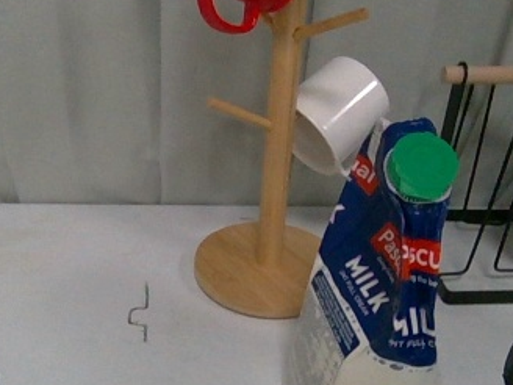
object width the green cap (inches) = 1.2
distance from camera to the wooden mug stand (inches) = 20.9
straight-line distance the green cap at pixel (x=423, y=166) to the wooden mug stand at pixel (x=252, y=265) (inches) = 10.4
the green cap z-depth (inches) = 11.0
